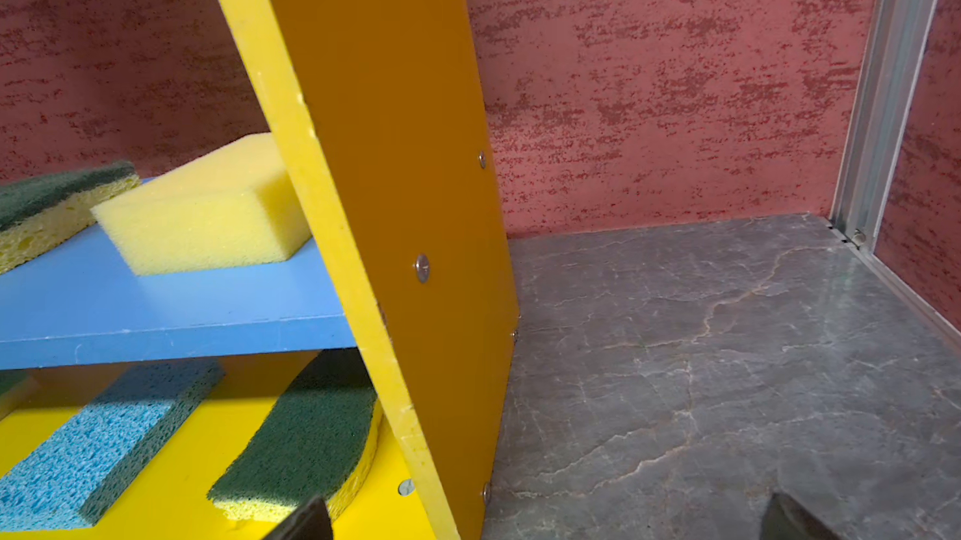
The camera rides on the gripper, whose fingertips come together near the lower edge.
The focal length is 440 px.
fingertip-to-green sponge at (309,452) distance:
0.19 m
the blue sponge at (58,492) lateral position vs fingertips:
left: 0.28 m
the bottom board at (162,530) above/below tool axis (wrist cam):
down: 0.13 m
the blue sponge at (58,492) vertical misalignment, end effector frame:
down: 0.13 m
